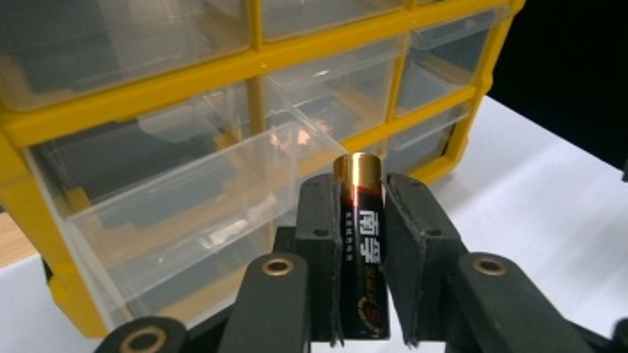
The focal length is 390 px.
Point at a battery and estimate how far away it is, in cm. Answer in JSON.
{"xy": [357, 167], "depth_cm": 9.4}
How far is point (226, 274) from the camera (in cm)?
31.7
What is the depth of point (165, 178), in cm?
16.7
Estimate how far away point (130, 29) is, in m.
0.17
